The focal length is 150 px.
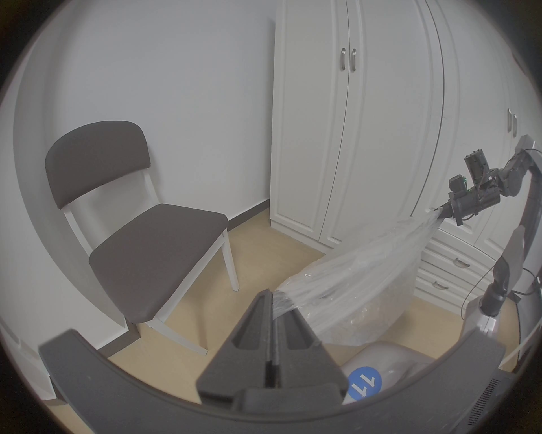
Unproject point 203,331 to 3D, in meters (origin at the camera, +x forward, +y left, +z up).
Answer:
(0.499, 0.290, -0.492)

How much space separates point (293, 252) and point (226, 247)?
0.525 m

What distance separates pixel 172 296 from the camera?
271mm

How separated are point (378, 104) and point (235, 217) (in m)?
1.087

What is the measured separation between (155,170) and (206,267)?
1.927 feet

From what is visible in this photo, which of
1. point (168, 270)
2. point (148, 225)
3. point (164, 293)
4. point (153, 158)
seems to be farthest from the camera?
point (153, 158)

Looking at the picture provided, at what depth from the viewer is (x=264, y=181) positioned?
1225 mm

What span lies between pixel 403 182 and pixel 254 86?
3.301 feet

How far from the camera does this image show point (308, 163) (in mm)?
721

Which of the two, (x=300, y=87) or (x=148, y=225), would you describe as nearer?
(x=148, y=225)

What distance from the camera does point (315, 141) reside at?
0.646 metres

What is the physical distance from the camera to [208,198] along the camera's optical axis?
2.791ft

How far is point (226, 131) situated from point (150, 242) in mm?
717

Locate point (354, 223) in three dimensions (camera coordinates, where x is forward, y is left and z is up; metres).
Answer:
(0.699, -0.434, -0.032)

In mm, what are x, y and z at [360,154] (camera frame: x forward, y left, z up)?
(544, -391, 277)

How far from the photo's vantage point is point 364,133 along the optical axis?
495 millimetres

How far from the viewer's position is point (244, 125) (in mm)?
839

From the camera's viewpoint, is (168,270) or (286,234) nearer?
(168,270)

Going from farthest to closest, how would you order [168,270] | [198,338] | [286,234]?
[286,234], [198,338], [168,270]

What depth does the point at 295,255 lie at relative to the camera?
0.910 m

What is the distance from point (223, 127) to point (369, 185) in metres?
0.821

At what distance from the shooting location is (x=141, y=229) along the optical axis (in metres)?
0.377

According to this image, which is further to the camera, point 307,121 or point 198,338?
point 307,121
